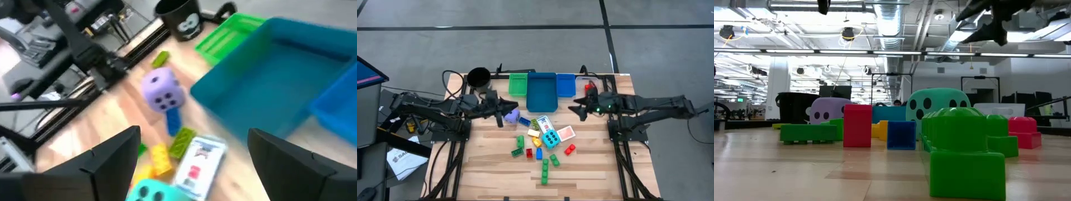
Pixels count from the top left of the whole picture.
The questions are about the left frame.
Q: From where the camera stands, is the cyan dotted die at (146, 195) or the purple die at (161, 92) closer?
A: The cyan dotted die is the nearer one.
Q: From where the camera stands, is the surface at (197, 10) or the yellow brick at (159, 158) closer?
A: The yellow brick at (159, 158) is the nearer one.
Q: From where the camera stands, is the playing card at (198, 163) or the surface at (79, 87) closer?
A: The playing card at (198, 163) is the nearer one.
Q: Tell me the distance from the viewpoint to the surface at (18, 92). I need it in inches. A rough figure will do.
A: Somewhere near 34 in.
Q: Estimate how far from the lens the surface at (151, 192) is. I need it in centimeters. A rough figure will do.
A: About 28 cm.
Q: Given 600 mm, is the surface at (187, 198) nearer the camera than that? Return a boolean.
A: true
